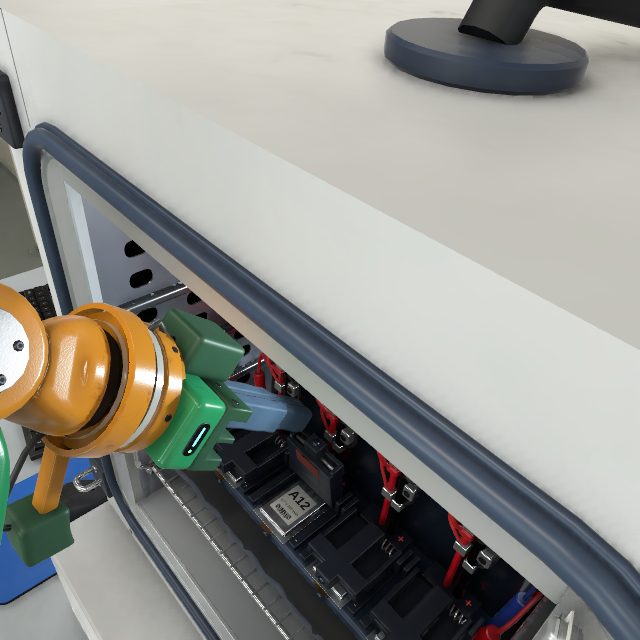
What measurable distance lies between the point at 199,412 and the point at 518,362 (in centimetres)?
17.0

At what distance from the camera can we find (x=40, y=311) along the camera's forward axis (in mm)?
1096

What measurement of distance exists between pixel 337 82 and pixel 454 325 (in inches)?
5.20

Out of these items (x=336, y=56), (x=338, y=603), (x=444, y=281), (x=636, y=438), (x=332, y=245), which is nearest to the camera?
(x=636, y=438)

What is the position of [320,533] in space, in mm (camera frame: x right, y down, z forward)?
(0, 148, 389)

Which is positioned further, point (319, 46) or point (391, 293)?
point (319, 46)

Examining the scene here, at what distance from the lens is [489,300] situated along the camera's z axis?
123 millimetres

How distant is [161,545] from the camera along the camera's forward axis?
1.560 ft

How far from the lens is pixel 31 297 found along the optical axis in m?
1.122

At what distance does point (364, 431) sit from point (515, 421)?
57mm

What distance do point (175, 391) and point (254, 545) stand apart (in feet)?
0.663

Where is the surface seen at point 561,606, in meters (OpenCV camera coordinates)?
(0.060, 0.071, 0.140)

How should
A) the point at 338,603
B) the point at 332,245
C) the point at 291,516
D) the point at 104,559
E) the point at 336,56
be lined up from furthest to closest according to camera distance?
the point at 104,559, the point at 291,516, the point at 338,603, the point at 336,56, the point at 332,245

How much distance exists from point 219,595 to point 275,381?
0.170 metres

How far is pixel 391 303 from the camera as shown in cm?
14.7

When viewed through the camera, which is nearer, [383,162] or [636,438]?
[636,438]

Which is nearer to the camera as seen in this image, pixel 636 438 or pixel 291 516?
pixel 636 438

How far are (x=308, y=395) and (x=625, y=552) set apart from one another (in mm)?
328

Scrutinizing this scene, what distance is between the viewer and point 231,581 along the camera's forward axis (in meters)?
0.444

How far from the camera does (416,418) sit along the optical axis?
0.490 feet

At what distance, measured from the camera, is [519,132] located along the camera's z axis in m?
0.191

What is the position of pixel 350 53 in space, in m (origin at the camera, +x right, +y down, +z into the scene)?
(0.014, -0.123, 0.260)

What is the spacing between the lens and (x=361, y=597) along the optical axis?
369mm
